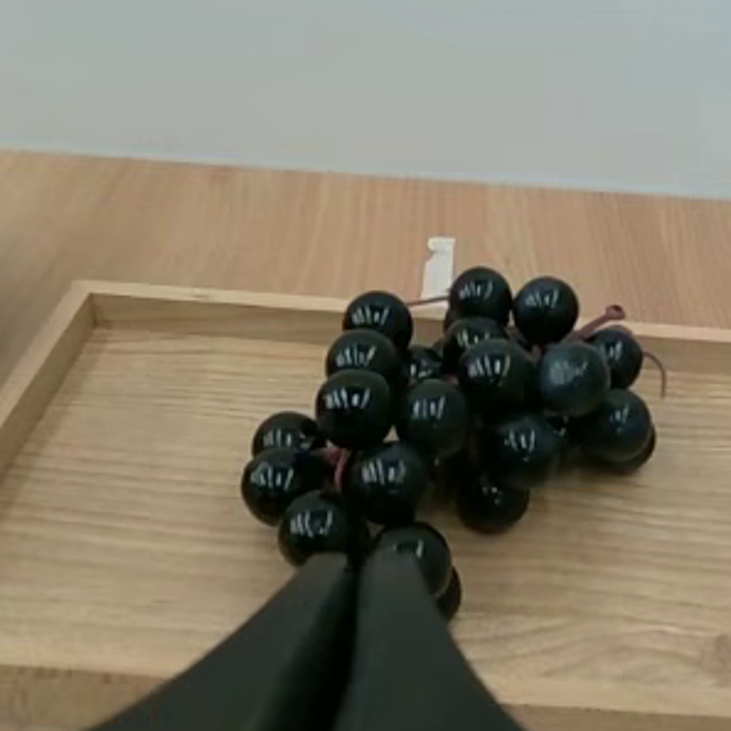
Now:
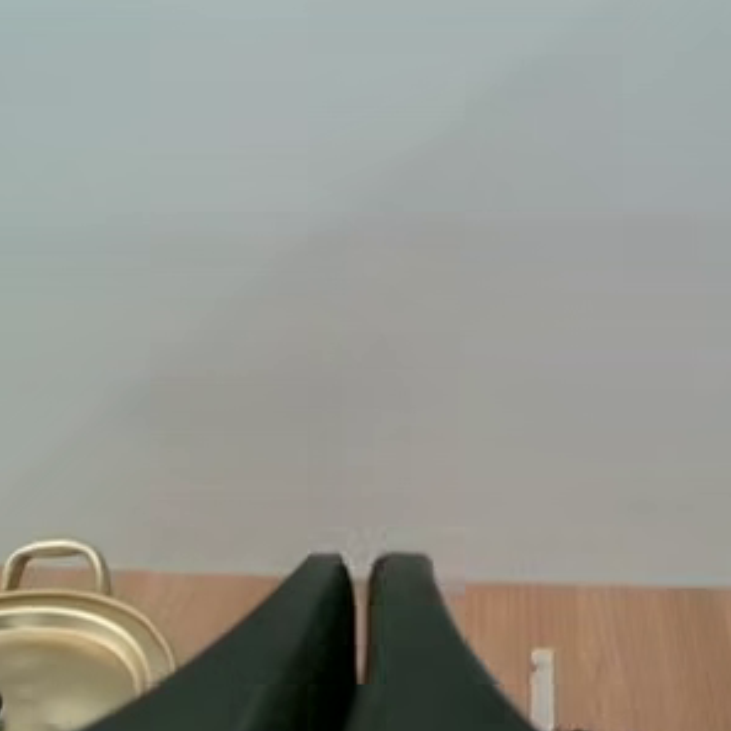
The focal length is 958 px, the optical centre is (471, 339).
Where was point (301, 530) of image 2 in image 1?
[147, 96]
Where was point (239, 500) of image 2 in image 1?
[66, 50]
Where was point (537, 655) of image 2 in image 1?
[435, 243]
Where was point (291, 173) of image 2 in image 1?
out of view
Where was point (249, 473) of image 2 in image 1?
[77, 11]
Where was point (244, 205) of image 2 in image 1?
out of view
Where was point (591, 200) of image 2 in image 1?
out of view
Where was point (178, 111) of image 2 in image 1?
out of view
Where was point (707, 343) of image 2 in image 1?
out of view
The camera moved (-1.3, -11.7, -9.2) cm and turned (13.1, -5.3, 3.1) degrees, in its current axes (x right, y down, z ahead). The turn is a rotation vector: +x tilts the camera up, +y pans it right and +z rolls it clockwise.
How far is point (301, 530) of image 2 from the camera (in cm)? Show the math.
Same point in image 1: (147, 96)
Lens distortion: small
Without the rotation = (147, 96) rotated by (-13.1, 5.3, -3.1) degrees = (245, 338)
Disparity in y = 338 − 530 = -192 px
Pixels from centre = 338 − 339 = -1 px
Depth = (focal length × move down − pixels from centre × move ahead) / disparity = (958 × (-11.7) − (-1) × (-9.2)) / (-192) = (-11208.6 − 9.2) / (-192) = -11217.8 / (-192) = 58.4 cm
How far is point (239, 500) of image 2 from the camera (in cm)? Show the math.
Same point in image 1: (66, 50)
Lens distortion: small
Without the rotation = (66, 50) rotated by (-13.1, 5.3, -3.1) degrees = (172, 301)
Disparity in y = 301 − 500 = -199 px
Pixels from centre = 301 − 339 = -38 px
Depth = (focal length × move down − pixels from centre × move ahead) / disparity = (958 × (-11.7) − (-38) × (-9.2)) / (-199) = (-11208.6 − 349.6) / (-199) = -11558.2 / (-199) = 58.1 cm
